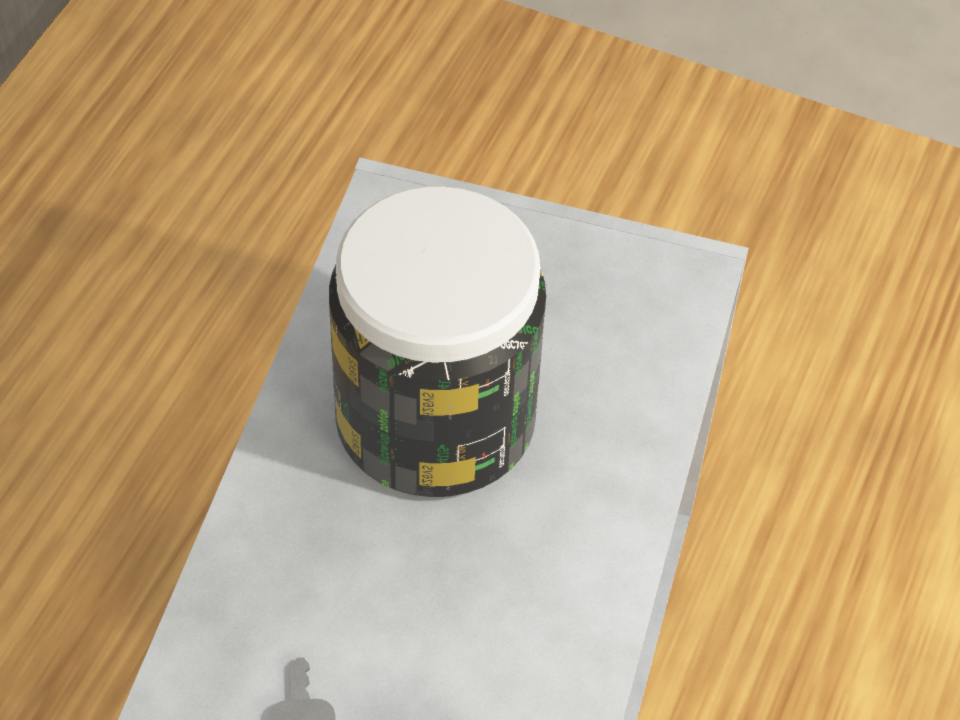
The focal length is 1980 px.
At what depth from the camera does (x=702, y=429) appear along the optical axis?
1.029 metres

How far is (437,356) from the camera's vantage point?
753mm

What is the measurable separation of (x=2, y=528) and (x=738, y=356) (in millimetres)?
434

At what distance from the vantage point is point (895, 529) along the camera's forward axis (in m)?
1.104

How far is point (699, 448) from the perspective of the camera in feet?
3.422

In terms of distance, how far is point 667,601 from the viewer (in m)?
1.065

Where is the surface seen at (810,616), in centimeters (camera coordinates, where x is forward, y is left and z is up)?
(107.0, -17.9, -13.9)

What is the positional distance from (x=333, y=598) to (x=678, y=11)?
5.092ft

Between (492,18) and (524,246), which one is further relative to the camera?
(492,18)

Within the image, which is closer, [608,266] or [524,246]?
[524,246]

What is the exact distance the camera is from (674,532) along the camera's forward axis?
3.578ft

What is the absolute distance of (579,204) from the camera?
1.239 meters

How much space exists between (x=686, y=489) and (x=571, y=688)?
30.9 cm

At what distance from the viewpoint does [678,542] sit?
1.087m

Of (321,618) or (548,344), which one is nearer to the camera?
(321,618)

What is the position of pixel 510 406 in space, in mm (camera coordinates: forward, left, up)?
(795, -12, -19)

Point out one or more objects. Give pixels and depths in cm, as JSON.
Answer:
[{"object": "jar", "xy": [436, 340], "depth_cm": 74.7}]

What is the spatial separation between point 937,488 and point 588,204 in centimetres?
28.2
